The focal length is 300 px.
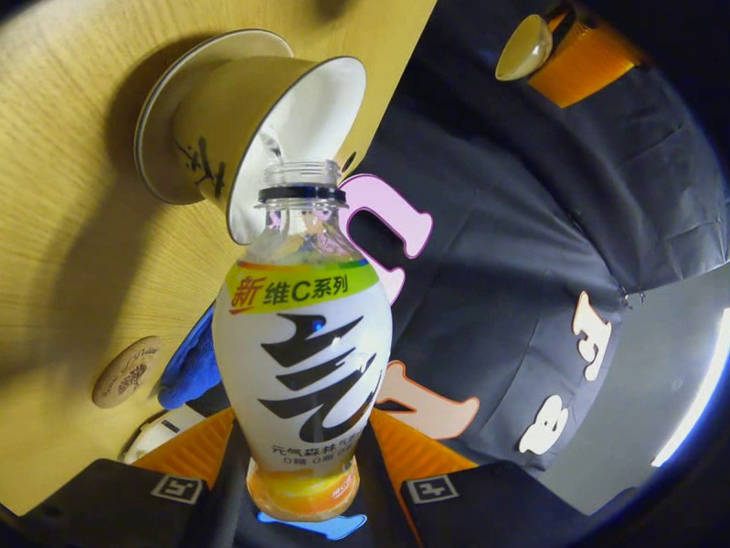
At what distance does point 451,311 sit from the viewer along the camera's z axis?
0.759m

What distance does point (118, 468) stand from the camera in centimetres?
4.6

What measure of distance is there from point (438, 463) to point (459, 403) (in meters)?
0.679

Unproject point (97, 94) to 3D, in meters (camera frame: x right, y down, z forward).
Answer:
(-0.094, -0.081, 0.052)

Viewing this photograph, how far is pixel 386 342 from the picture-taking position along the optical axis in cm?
9.5

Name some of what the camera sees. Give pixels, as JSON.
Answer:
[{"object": "water bottle", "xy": [302, 344]}, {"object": "lid", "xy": [523, 47]}, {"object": "blue towel", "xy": [190, 367]}, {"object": "teacup", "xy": [259, 134]}]

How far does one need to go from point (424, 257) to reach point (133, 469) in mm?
789

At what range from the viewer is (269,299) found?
78mm

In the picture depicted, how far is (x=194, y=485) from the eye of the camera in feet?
0.176

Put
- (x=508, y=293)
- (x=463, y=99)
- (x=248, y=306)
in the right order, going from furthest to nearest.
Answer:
(x=508, y=293) → (x=463, y=99) → (x=248, y=306)

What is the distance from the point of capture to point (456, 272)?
0.799 m

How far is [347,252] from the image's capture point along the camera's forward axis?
0.307 feet

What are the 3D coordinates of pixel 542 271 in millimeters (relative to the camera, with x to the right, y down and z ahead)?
(610, -12, 860)

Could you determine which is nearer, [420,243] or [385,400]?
[385,400]

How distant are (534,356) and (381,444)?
87.0 centimetres

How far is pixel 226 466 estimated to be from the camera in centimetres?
7.3

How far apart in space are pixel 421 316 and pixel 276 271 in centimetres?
69.2

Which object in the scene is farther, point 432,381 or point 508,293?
point 508,293
